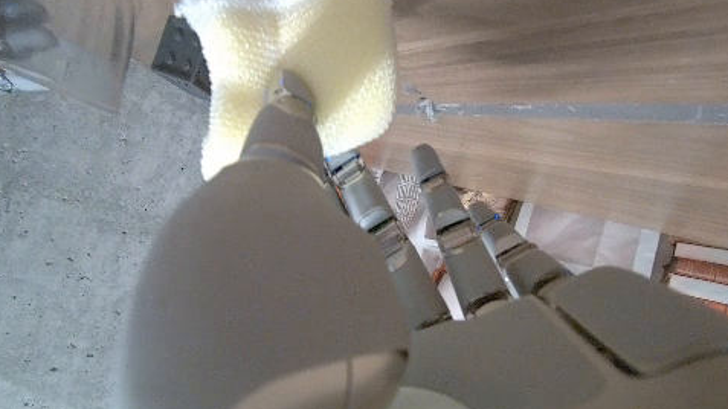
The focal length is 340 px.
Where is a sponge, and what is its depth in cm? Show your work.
Pixel: (302, 54)
Endpoints: (213, 81), (395, 47)
Span in pixels = √((395 − 213)² + (81 − 47)²) = 185 px
Physical span ≈ 6.9 cm
Distance from the camera = focal length × physical span / span in pixels = 340 × 6.9 / 185 = 12.7 cm
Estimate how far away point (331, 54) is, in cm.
12.4
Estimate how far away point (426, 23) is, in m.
0.187
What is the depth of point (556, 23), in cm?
15.1
